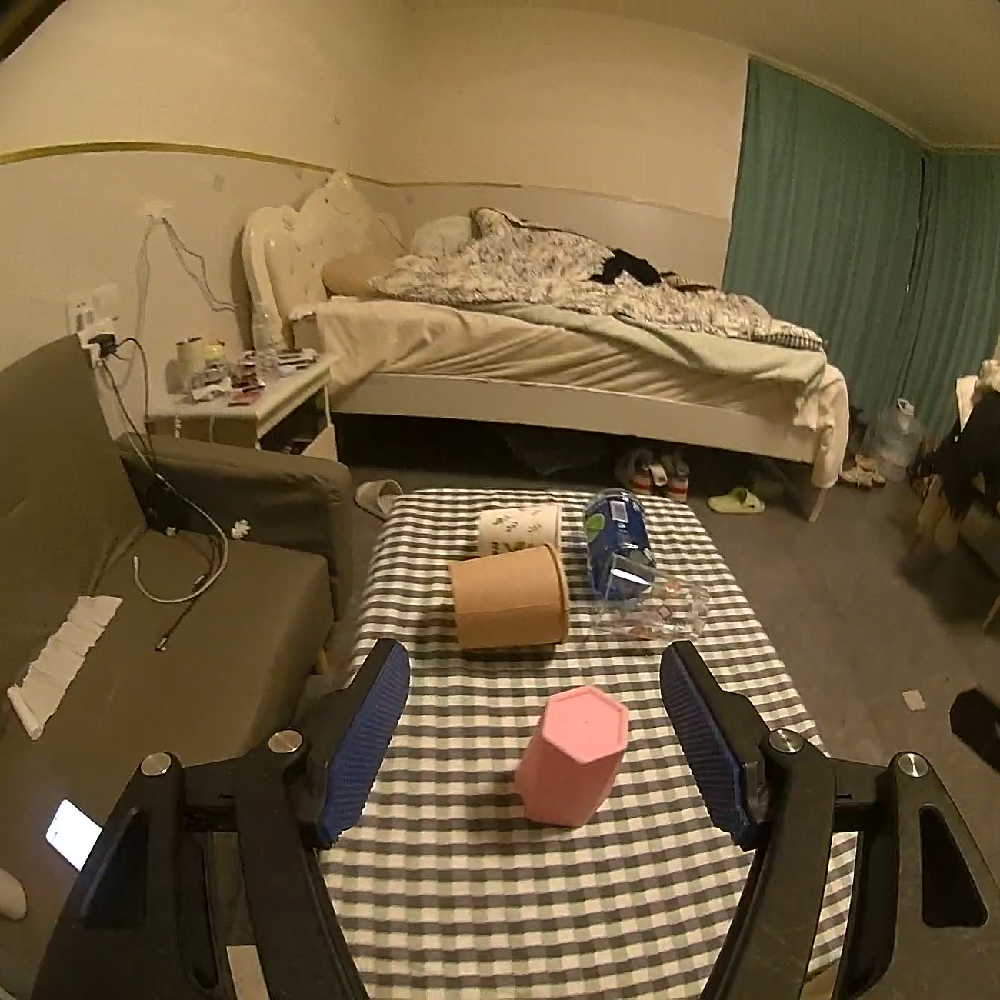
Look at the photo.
Under the convention that brightness falls off with distance from the lens in a depth image, which object shows up more brightly, the pink hexagonal cup near (x=574, y=751) or the brown paper cup near (x=510, y=598)? The pink hexagonal cup.
If a fog effect that thickens with distance were added to this image, which of the pink hexagonal cup near (x=574, y=751) or the brown paper cup near (x=510, y=598) would look more washed out? The brown paper cup.
